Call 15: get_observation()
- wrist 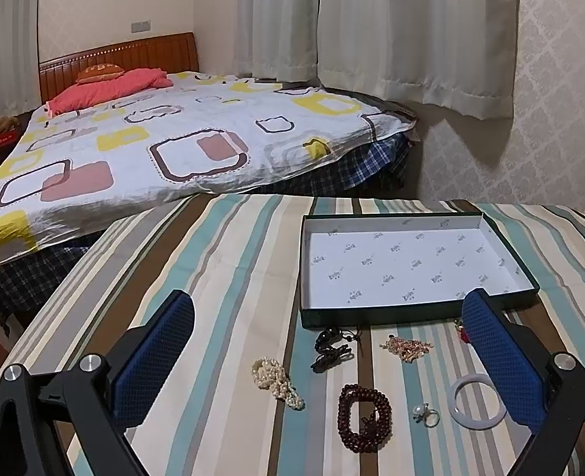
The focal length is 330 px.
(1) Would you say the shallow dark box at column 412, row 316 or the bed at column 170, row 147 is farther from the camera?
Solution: bed
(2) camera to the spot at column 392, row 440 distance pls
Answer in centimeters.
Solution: 25.6
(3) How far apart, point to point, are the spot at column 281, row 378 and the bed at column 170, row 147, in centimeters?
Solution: 71.6
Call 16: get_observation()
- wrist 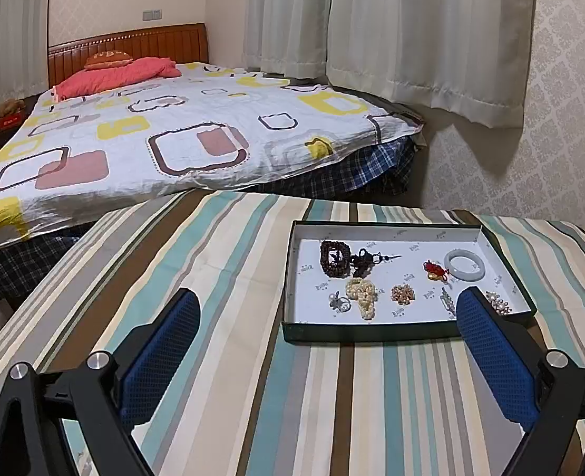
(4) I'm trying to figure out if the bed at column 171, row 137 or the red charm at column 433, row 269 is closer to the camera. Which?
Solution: red charm
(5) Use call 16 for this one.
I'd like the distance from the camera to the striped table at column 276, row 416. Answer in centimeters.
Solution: 28.6
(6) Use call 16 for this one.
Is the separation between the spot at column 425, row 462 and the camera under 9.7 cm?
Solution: No
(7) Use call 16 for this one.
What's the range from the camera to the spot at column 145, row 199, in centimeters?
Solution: 65.8
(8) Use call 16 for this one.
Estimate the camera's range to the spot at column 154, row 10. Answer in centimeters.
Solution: 199.6
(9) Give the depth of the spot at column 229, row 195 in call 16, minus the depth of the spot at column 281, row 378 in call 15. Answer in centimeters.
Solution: 34.6
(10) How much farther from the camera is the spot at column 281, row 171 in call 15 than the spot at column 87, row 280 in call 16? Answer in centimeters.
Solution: 43.6
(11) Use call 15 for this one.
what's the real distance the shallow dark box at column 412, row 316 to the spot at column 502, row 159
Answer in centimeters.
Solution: 84.1
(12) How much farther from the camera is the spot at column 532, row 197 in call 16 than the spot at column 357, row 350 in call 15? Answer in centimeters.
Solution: 47.7
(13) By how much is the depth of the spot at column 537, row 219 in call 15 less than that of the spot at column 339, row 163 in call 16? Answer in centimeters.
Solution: 44.6
